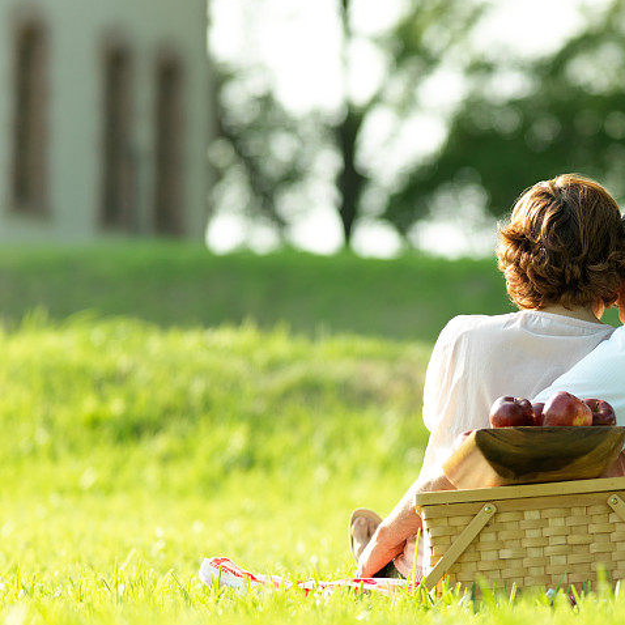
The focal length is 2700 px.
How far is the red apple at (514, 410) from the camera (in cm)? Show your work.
Endpoints: (490, 412), (534, 412)
True size ≈ 12.8 cm
Apparent size = 534 − 490 = 44 px
Depth = focal length × true size / apparent size = 2700 × 12.8 / 44 = 785.5 cm
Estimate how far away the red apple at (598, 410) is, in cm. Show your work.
Endpoints: (584, 399), (615, 424)
True size ≈ 11.7 cm
Apparent size = √((615 − 584)² + (424 − 399)²) = 40 px
Depth = focal length × true size / apparent size = 2700 × 11.7 / 40 = 789.7 cm
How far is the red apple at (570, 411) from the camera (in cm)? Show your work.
Endpoints: (542, 411), (591, 411)
True size ≈ 14.0 cm
Apparent size = 591 − 542 = 49 px
Depth = focal length × true size / apparent size = 2700 × 14.0 / 49 = 771.4 cm
